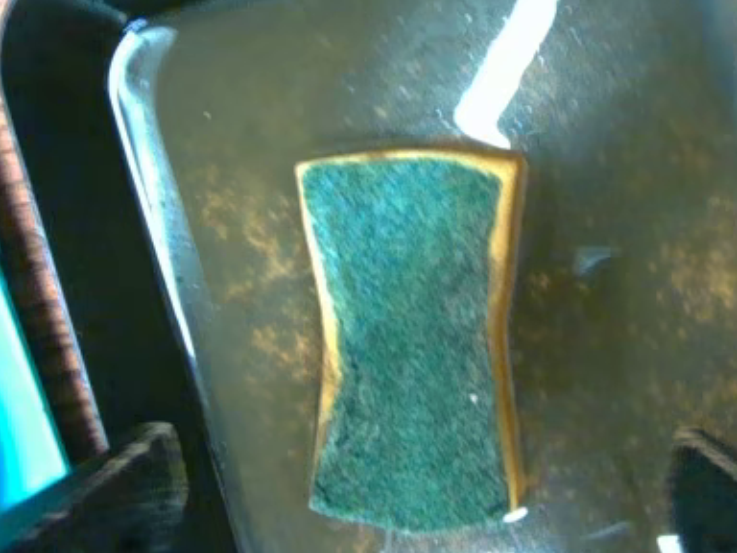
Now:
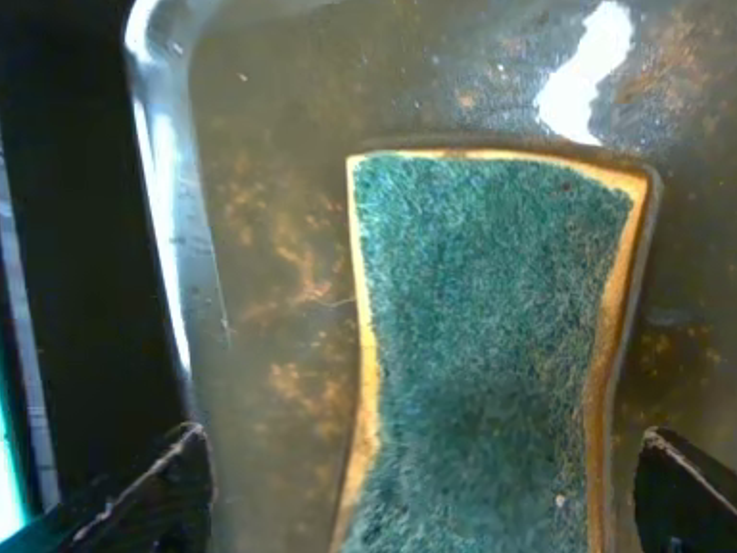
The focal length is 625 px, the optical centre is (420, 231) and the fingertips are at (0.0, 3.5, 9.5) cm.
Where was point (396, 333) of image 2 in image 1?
[345, 291]
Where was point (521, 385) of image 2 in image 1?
[436, 318]
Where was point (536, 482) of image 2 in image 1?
[454, 386]
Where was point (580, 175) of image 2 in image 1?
[463, 166]
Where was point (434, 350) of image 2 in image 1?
[373, 300]
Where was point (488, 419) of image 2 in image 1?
[415, 345]
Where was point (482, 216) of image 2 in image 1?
[398, 201]
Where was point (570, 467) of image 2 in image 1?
[479, 373]
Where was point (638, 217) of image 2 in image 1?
[512, 191]
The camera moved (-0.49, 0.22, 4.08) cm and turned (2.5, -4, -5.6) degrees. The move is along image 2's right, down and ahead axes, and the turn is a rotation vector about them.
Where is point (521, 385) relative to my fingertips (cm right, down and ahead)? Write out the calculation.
Same point in image 1: (436, 318)
Lens distortion: small
With the camera's turn undone = (436, 318) rotated by (-2.5, 4, 5.6) degrees = (470, 350)
Disparity in x = 470 - 521 = -51 px
Pixels from centre = 470 - 420 = 50 px
Depth = (focal length * move right - pixels from centre * move ahead) / disparity = (625 * (-0.49) - 50 * 4.08) / (-51) = (-306.25 - 204) / (-51) = -510.25 / (-51) = 10.0 cm
Right of the camera = (x - centre x) * depth / focal length = (521 - 420) * 10.0 / 625 = 1.6 cm
Down from the camera = (y - centre y) * depth / focal length = (385 - 231) * 10.0 / 625 = 2.5 cm
Offset = (right, down, depth) - fingertips = (1.6, 2.5, 10.0) - (0.0, 3.5, 9.5) = (1.6, -1.0, 0.5) cm
Between the fingers? maybe
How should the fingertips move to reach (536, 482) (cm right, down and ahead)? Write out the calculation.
Same point in image 1: (454, 386)
Lens distortion: small
With the camera's turn undone = (454, 386) rotated by (-2.5, 4, 5.6) degrees = (482, 421)
Disparity in y = 421 - 482 = -61 px
Pixels from centre = 421 - 231 = 190 px
Depth = (focal length * move down - pixels from centre * move ahead) / disparity = (625 * 0.22 - 190 * 4.08) / (-61) = (137.5 - 775.2) / (-61) = -637.7 / (-61) = 10.5 cm
Right of the camera = (x - centre x) * depth / focal length = (536 - 420) * 10.5 / 625 = 1.9 cm
Down from the camera = (y - centre y) * depth / focal length = (482 - 231) * 10.5 / 625 = 4.2 cm
Offset = (right, down, depth) - fingertips = (1.9, 4.2, 10.5) - (0.0, 3.5, 9.5) = (1.9, 0.7, 1.0) cm
Between the fingers? maybe
